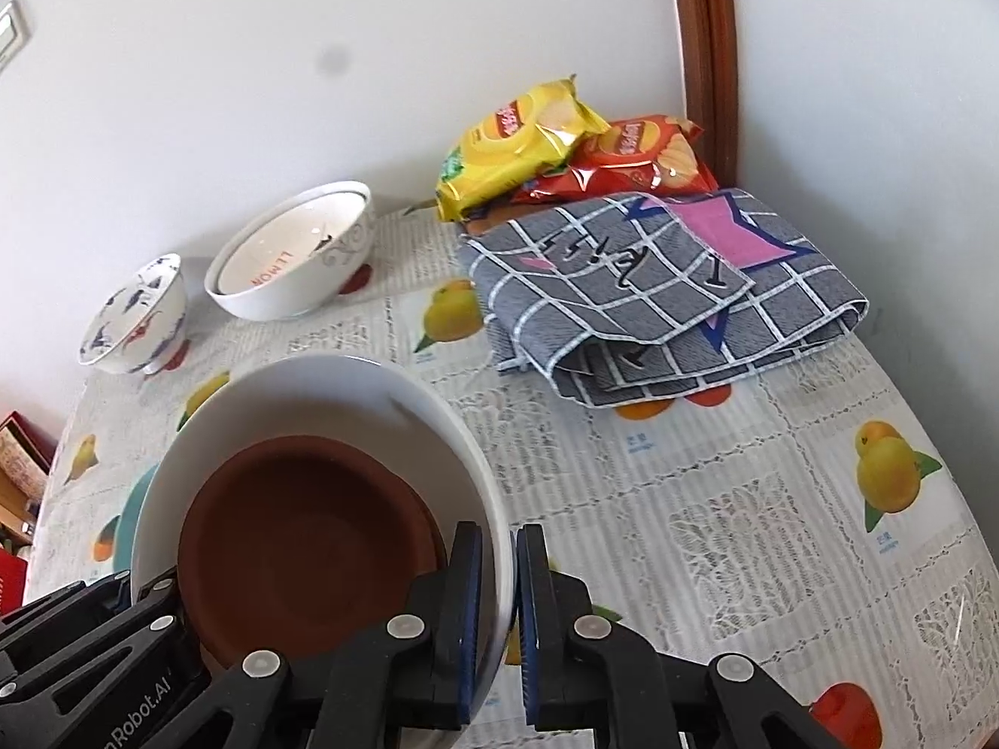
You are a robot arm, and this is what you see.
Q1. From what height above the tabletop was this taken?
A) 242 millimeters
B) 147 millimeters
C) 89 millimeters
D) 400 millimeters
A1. A

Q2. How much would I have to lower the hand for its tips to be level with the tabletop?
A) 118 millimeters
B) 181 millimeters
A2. A

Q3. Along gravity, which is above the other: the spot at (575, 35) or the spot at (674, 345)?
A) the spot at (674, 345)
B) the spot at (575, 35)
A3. B

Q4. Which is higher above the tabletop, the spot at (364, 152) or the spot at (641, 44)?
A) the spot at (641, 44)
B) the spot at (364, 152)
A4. A

